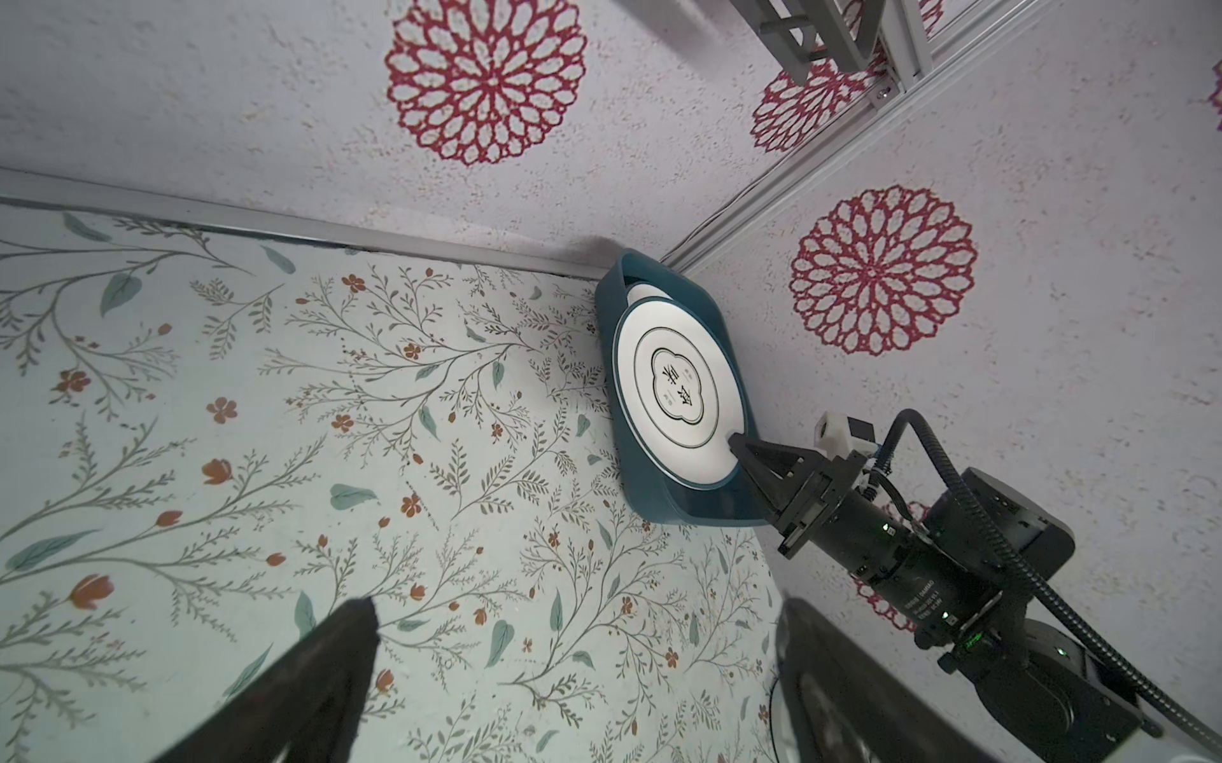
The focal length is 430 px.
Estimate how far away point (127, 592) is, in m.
0.23
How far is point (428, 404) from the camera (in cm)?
38.8
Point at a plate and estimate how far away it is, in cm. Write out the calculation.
Pixel: (676, 383)
Endpoints: (633, 303), (724, 483)
Size in the image = sqrt((724 - 633)**2 + (483 - 303)**2) = 202 px
True size ~ 18.0 cm
Depth = focal length * true size / size in the image = 430 * 18.0 / 202 = 38.3 cm
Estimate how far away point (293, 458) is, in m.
0.30
